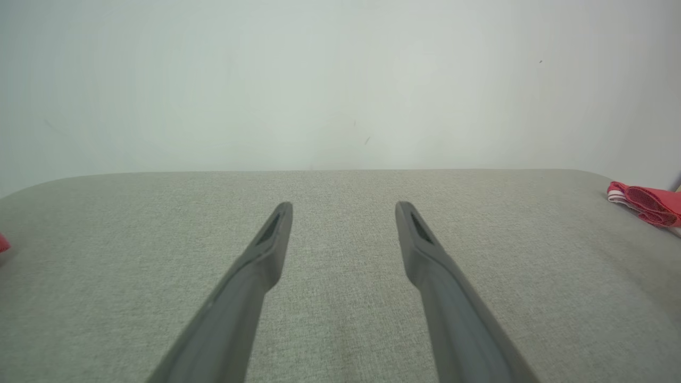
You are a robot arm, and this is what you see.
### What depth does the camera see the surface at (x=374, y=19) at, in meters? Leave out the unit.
0.446

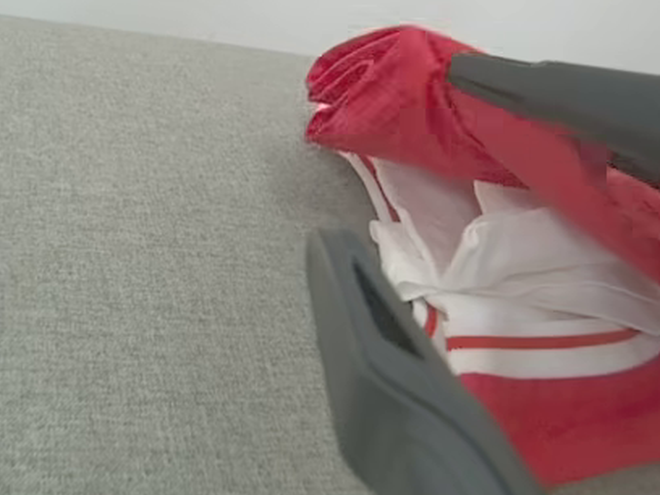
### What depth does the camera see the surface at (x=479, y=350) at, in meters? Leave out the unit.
0.248

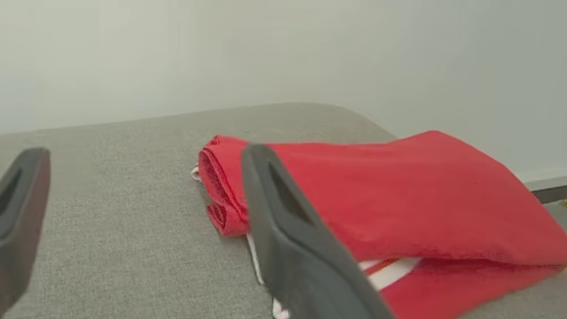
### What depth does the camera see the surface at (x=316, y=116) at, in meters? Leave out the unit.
0.515

